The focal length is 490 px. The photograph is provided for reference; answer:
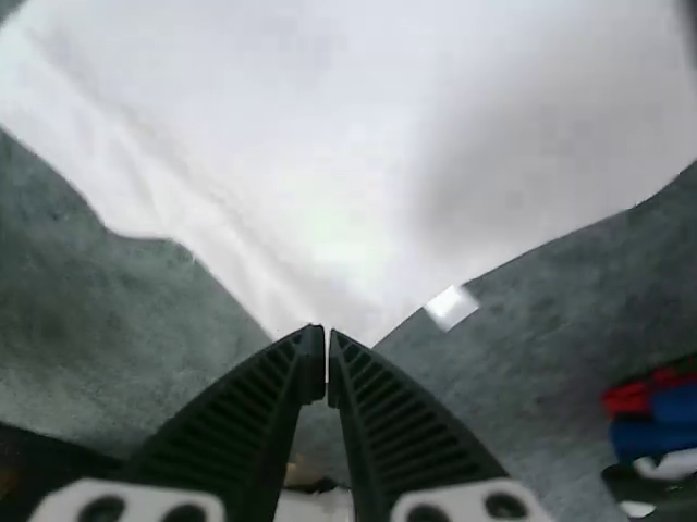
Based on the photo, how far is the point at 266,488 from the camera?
8.9cm

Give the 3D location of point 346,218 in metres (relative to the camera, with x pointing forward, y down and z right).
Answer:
(0.184, -0.016, -0.005)

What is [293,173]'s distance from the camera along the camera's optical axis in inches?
6.90

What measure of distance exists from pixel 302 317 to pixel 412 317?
0.154ft

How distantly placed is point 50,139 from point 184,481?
0.145 m

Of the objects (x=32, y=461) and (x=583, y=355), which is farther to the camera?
(x=32, y=461)

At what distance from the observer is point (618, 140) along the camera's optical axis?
0.163m

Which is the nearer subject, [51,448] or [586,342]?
[586,342]

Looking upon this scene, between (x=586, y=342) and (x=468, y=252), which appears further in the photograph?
(x=586, y=342)

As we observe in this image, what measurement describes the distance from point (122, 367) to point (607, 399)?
223 millimetres

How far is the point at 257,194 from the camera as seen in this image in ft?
0.592

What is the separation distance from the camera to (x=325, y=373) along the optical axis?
0.124 meters

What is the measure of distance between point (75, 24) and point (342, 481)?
0.791 feet

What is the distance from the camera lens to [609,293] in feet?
0.642

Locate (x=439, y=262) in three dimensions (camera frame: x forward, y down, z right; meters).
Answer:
(0.192, 0.000, 0.031)

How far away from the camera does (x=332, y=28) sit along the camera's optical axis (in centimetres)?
15.0

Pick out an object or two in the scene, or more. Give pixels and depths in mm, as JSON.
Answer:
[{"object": "white shirt", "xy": [361, 164], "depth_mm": 172}]

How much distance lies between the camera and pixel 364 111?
0.532 feet
